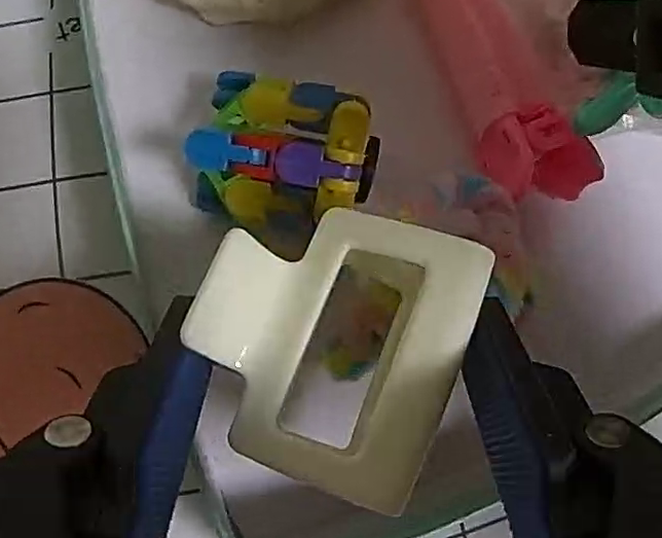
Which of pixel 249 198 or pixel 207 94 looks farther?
pixel 207 94

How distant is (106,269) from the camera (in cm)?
16.1

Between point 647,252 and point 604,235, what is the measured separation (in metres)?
0.017

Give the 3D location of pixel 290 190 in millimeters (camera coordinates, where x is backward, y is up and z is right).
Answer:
(-144, 18, -9)

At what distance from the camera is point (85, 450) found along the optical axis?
7.7cm

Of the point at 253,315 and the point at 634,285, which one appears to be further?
the point at 634,285

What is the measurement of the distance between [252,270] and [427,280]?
0.031 meters

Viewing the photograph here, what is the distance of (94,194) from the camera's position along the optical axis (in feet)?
0.546

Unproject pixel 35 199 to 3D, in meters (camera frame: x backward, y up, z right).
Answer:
(-0.163, 0.017, -0.082)

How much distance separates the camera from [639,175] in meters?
0.194

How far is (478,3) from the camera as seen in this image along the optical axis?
0.566 feet

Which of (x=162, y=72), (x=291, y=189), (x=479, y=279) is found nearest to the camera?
(x=479, y=279)

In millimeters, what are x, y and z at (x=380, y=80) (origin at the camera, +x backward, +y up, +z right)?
(-187, 57, 15)

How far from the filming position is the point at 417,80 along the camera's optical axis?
0.618ft

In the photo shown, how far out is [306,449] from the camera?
0.346 ft

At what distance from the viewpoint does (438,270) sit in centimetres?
11.3

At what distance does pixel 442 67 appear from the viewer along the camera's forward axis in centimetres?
18.6

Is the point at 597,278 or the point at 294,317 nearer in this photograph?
the point at 294,317

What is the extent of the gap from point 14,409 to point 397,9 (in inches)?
6.57

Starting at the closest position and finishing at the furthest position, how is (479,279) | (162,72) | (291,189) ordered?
(479,279), (291,189), (162,72)

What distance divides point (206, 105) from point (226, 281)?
83 millimetres

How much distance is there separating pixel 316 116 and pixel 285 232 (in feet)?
0.098

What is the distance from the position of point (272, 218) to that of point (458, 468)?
8.1cm
